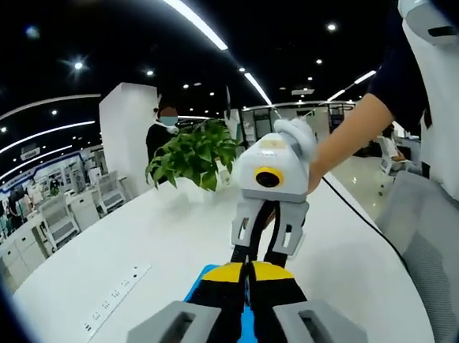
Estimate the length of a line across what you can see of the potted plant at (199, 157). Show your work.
Real size ≈ 32.4 cm
Edges: (170, 183), (229, 131)
Size in pixels = √((229 − 170)² + (183 − 131)²) = 79 px
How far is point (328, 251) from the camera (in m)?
0.312
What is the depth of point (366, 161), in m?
3.928
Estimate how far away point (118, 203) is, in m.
2.094
